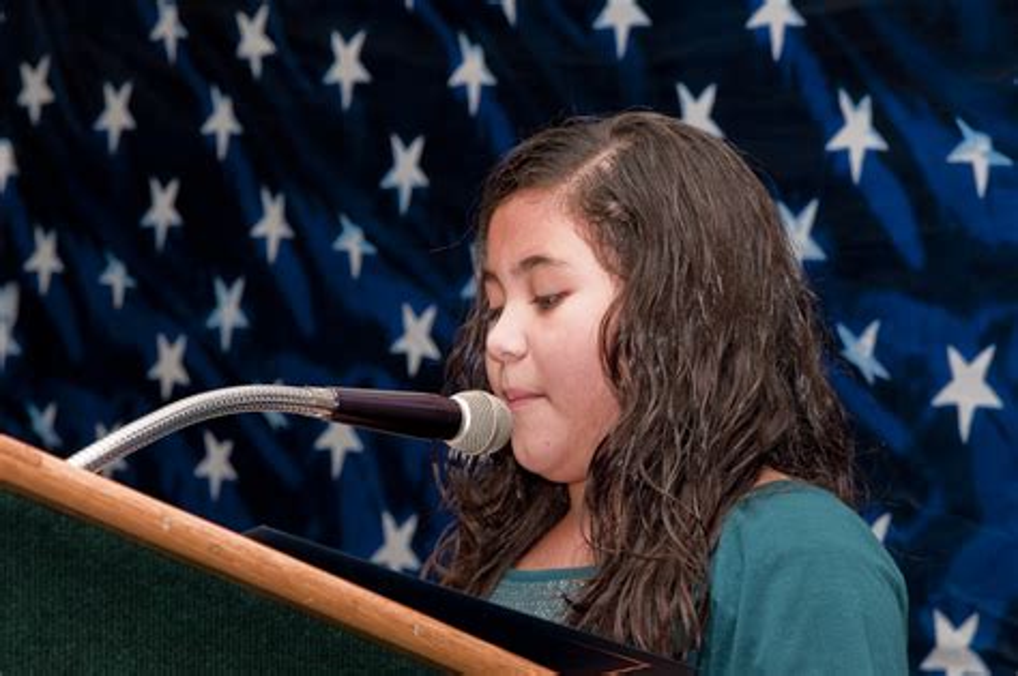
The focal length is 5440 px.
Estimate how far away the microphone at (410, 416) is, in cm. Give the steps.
Edges: (331, 418), (512, 422)
Actual span across the line of sight ≈ 9.5 cm
Apparent span = √((512 - 331)² + (422 - 418)²) = 181 px
Depth = focal length · actual span / apparent span = 5440 · 9.5 / 181 = 285.5 cm
